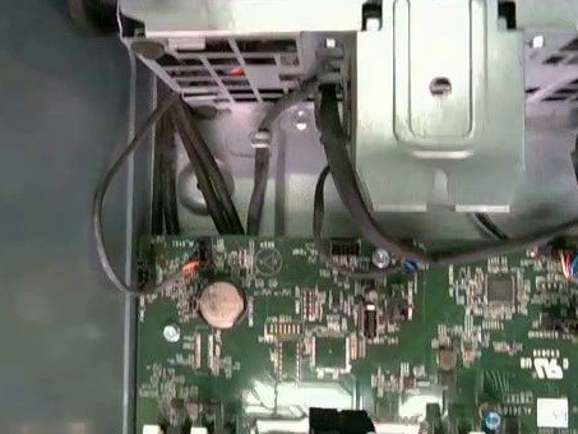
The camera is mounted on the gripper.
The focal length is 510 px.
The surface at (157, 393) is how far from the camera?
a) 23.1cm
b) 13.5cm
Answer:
a
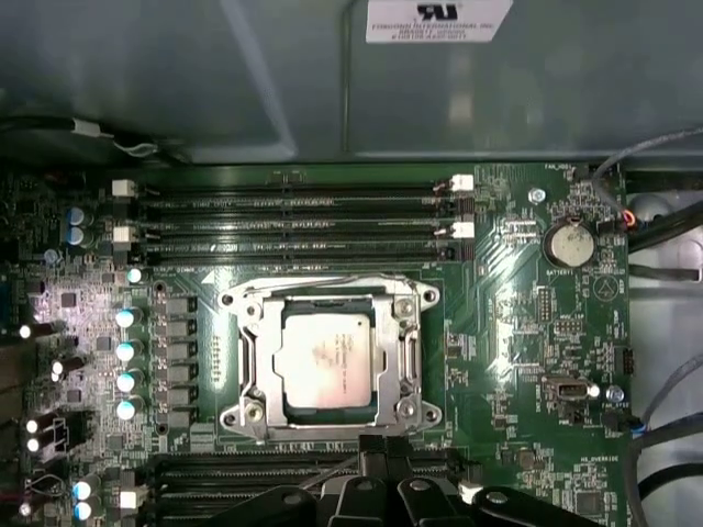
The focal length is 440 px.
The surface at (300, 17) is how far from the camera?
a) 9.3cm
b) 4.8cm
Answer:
a
